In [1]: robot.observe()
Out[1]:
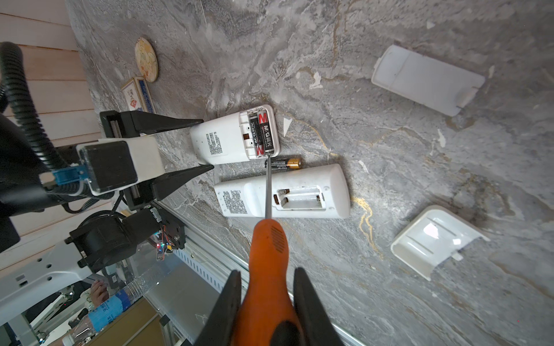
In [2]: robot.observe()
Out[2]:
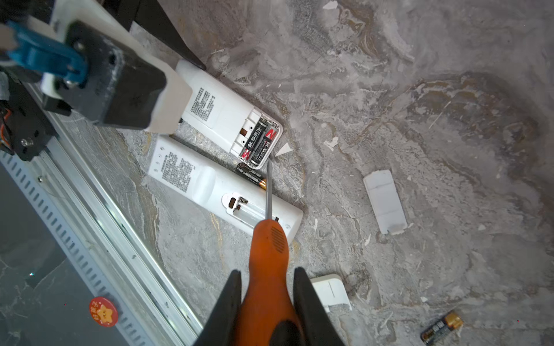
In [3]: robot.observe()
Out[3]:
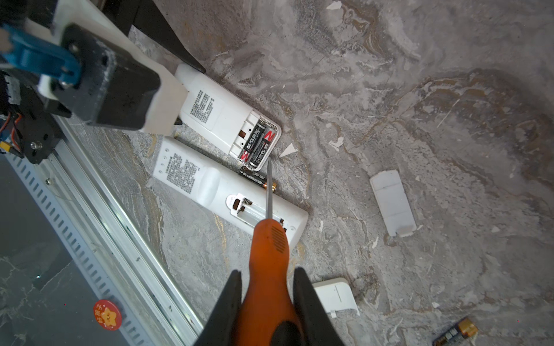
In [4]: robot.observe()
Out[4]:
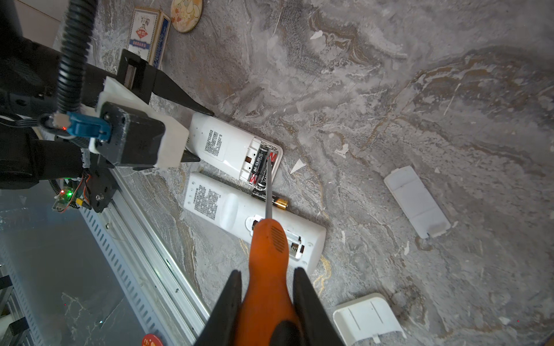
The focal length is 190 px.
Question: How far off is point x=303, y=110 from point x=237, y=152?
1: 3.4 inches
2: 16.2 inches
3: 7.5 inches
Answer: 1

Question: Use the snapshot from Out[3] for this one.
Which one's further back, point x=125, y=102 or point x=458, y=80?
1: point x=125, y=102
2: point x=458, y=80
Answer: 2

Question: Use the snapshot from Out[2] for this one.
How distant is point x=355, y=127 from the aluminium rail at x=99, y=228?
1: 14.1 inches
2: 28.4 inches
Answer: 1

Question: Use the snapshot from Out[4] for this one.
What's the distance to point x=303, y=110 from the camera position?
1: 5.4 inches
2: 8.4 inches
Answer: 2

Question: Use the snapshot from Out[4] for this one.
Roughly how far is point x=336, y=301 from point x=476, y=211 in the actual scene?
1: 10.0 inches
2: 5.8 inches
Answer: 2

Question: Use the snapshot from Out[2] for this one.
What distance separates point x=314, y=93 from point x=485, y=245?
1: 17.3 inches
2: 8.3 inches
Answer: 2

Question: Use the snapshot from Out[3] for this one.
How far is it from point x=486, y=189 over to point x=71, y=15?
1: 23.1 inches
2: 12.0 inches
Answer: 2

